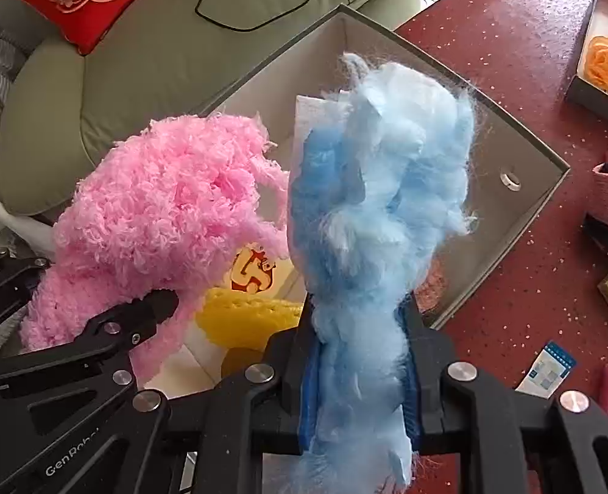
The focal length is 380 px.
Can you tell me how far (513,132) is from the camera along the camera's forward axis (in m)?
0.19

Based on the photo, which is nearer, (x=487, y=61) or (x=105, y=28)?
(x=487, y=61)

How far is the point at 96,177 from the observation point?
0.448 ft

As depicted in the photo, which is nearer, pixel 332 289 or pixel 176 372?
pixel 332 289

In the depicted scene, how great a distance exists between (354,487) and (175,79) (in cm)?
59.4

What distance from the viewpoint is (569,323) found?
0.23 metres

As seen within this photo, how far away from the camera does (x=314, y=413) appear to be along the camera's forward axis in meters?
0.08

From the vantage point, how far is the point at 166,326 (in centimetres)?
16.8

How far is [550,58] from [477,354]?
297 mm

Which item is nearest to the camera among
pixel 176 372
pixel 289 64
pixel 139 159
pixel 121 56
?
pixel 139 159

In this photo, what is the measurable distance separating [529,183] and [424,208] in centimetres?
17.8

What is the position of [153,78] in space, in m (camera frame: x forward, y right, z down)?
(0.531, -0.254, -0.263)

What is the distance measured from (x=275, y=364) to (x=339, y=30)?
256 millimetres

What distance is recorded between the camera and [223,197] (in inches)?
5.56

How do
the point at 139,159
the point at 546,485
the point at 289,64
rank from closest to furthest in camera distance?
the point at 546,485 → the point at 139,159 → the point at 289,64

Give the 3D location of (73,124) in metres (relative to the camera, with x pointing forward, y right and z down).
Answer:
(0.545, -0.416, -0.198)

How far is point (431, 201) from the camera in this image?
0.287ft

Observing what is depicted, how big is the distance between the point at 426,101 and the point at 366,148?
0.02m

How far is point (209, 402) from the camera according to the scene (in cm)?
7.4

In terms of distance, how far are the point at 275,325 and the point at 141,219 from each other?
0.358 ft

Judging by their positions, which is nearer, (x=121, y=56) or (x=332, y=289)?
(x=332, y=289)

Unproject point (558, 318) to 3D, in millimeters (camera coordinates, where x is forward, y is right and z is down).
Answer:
(236, 192, 61)

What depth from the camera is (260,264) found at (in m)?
0.28
